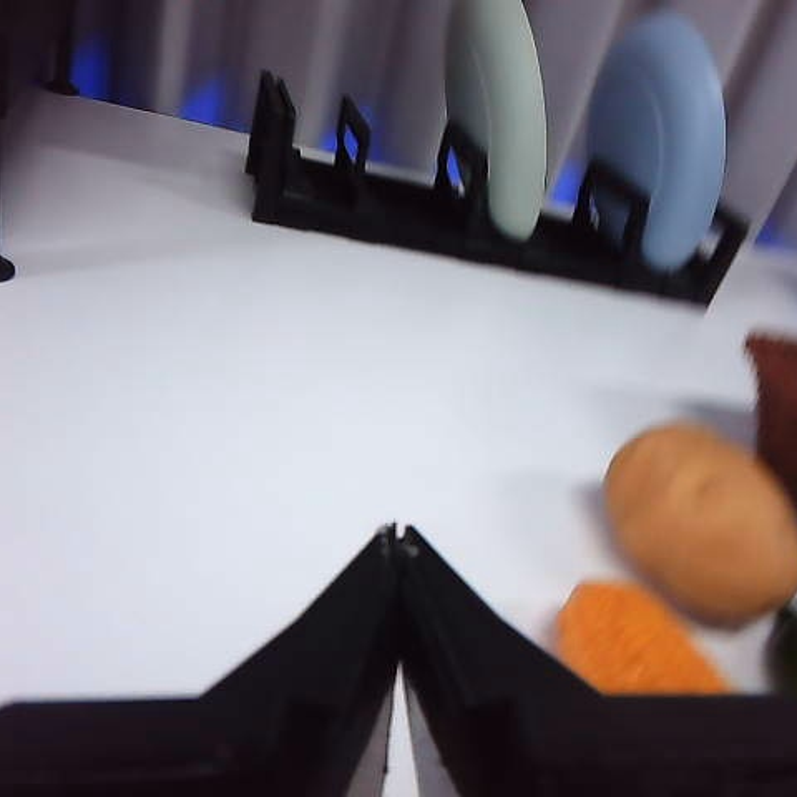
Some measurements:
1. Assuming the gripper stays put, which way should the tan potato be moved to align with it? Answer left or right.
left
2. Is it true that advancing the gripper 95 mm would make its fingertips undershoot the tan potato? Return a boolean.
true
